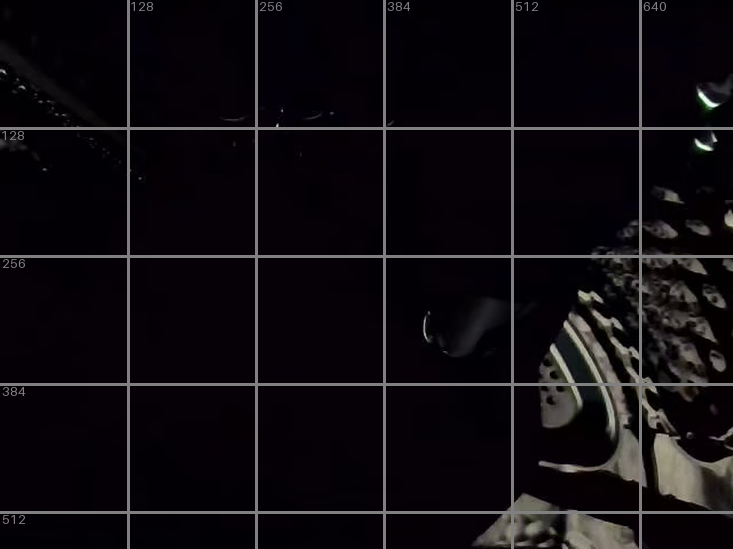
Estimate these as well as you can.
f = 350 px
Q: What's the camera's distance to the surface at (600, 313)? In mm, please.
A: 401 mm.
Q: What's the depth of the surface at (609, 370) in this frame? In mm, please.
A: 397 mm.
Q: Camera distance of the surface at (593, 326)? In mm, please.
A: 410 mm.
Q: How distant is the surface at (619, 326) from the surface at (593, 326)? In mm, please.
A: 27 mm.
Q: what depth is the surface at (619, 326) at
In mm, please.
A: 388 mm.
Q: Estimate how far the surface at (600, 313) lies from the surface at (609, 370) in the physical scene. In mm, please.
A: 65 mm.
